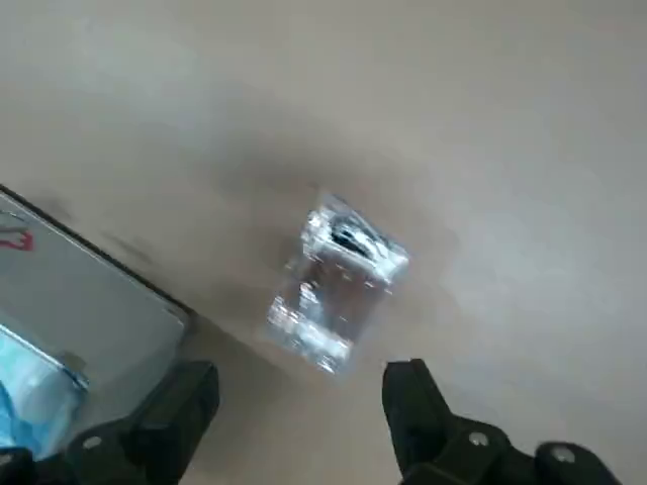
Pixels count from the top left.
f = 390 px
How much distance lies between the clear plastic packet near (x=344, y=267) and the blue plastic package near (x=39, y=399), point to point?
It's about 18.9 cm.
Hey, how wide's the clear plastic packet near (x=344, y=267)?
6.8 cm wide.
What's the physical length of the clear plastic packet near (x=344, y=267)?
I make the clear plastic packet near (x=344, y=267) about 11.0 cm.
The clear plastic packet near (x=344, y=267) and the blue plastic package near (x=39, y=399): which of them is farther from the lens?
It's the clear plastic packet.
